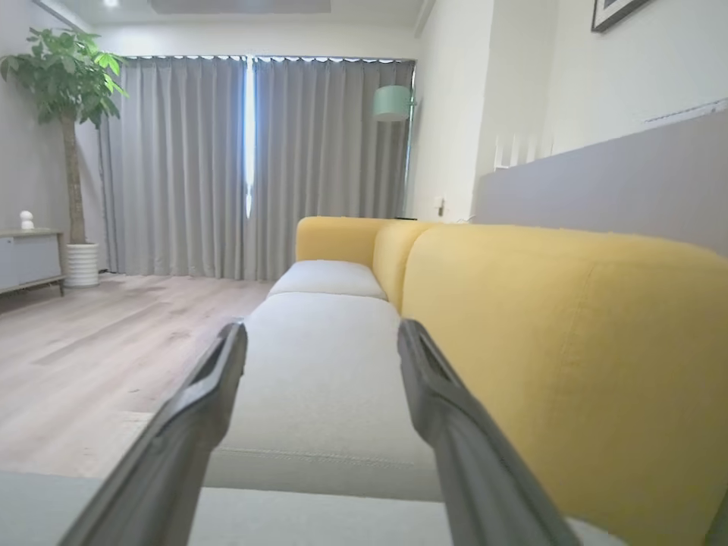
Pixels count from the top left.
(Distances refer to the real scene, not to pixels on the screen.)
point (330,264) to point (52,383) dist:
159.1 cm
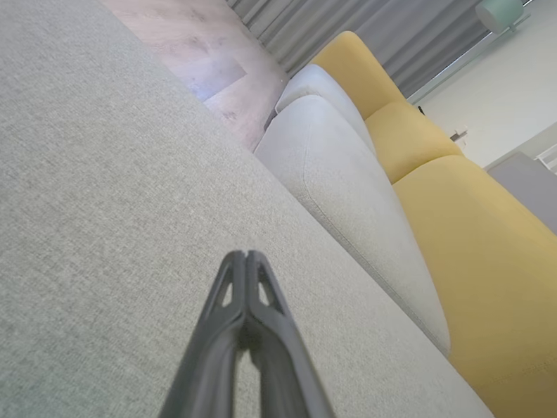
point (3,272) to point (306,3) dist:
370.0 cm
